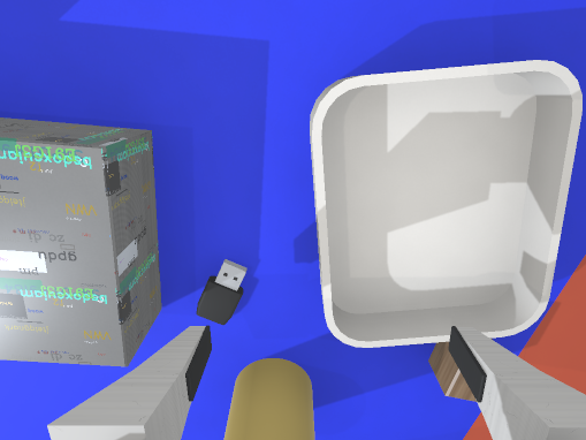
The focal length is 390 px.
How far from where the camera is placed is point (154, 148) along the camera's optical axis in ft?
0.586

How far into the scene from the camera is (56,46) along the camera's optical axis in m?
0.165

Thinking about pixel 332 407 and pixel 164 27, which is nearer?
pixel 164 27

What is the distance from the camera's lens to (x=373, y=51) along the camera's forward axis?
16.5 centimetres

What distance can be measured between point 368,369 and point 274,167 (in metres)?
0.126

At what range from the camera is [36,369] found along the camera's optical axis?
21.9cm

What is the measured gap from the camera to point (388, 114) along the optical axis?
170mm

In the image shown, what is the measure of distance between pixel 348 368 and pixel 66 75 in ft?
0.649

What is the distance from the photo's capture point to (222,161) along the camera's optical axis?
180 mm

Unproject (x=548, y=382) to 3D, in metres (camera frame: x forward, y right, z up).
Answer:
(0.121, 0.082, -0.052)

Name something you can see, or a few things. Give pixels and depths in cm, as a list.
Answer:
- box (43, 241): 14.3 cm
- USB stick (222, 294): 19.4 cm
- cylinder (271, 407): 18.2 cm
- tray (441, 198): 18.2 cm

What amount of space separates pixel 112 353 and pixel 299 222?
0.322ft

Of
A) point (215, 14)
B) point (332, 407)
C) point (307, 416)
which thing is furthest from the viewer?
point (332, 407)

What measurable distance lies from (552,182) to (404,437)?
0.172m

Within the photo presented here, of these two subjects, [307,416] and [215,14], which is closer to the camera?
[215,14]

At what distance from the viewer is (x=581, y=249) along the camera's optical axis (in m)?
0.193

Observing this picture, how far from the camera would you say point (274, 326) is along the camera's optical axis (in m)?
0.209

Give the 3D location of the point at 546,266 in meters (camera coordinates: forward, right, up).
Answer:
(0.168, 0.111, -0.021)
